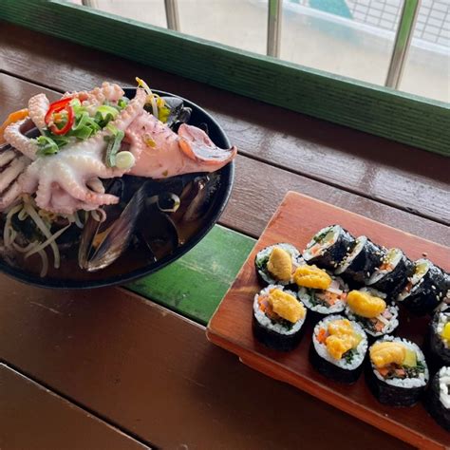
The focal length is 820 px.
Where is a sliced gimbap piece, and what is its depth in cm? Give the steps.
Location: (338, 348)
Endpoints: (332, 315), (345, 382)
Size in pixels = √((345 − 332)² + (382 − 315)²) = 68 px
Physical size ≈ 4.6 cm
Depth = focal length × physical size / size in pixels = 820 × 4.6 / 68 = 55.5 cm
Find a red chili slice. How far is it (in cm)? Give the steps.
Location: (56, 109)
Endpoints: (55, 134), (64, 99)
Size in pixels = √((64 − 55)² + (134 − 99)²) = 36 px
Physical size ≈ 2.6 cm
Depth = focal length × physical size / size in pixels = 820 × 2.6 / 36 = 59.2 cm
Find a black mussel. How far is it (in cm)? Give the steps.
Location: (110, 230)
Endpoints: (85, 269), (142, 184)
Size in pixels = √((142 − 85)² + (269 − 184)²) = 102 px
Physical size ≈ 7.3 cm
Depth = focal length × physical size / size in pixels = 820 × 7.3 / 102 = 58.7 cm
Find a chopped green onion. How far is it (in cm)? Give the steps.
Location: (113, 147)
Endpoints: (108, 166), (118, 130)
Size in pixels = √((118 − 108)² + (166 − 130)²) = 37 px
Physical size ≈ 2.6 cm
Depth = focal length × physical size / size in pixels = 820 × 2.6 / 37 = 57.6 cm
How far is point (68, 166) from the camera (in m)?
0.554
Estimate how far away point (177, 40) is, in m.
0.850
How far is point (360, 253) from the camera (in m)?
0.602
